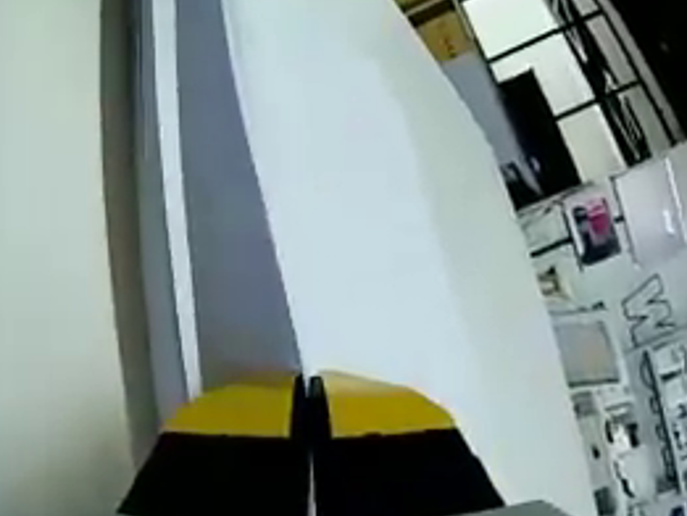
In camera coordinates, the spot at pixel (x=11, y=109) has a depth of 10.0 cm.
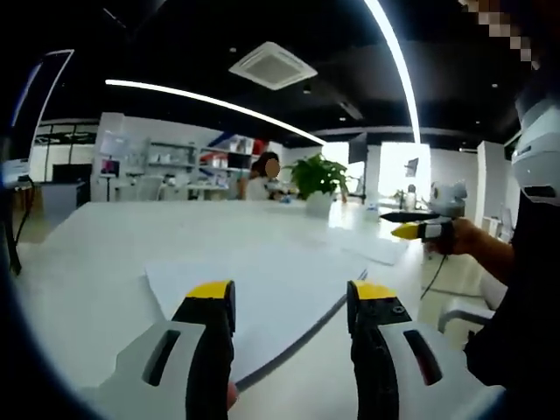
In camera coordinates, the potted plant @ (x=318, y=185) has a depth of 93.6 cm.
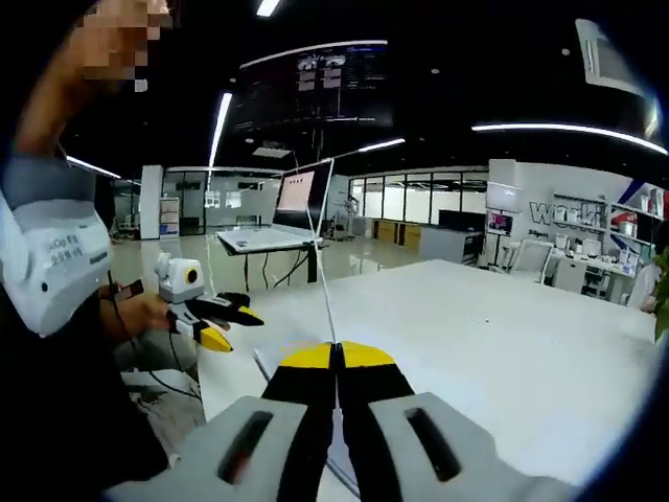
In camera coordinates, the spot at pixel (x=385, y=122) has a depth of 58.6 cm.
